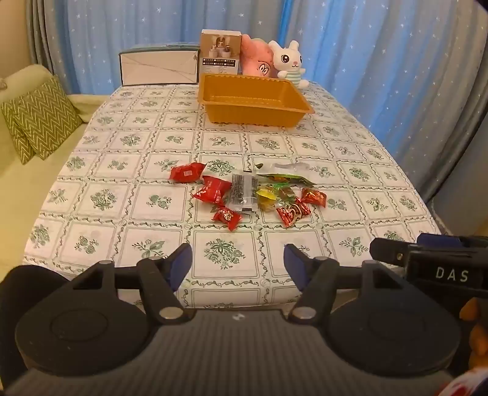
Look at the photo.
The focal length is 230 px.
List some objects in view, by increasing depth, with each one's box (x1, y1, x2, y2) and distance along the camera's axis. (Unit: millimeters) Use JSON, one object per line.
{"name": "red candy packet", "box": [213, 207, 242, 231], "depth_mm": 319}
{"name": "red candy packet", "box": [192, 175, 231, 206], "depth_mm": 338}
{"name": "red candy packet", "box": [276, 198, 311, 228], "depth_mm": 339}
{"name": "clear plastic snack packet", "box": [226, 172, 258, 212], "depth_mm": 342}
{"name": "red candy packet", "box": [301, 188, 327, 207], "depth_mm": 365}
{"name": "red candy packet", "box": [169, 162, 206, 183], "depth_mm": 367}
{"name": "clear plastic snack packet", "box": [256, 162, 320, 185], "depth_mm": 408}
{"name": "orange plastic basket", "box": [198, 74, 314, 127], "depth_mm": 622}
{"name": "brown cardboard box", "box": [200, 30, 242, 74], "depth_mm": 646}
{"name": "white rabbit plush toy", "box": [268, 40, 309, 88], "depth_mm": 664}
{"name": "pink plush toy", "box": [240, 34, 277, 78], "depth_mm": 681}
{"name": "blue curtain", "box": [65, 0, 283, 94], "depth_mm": 826}

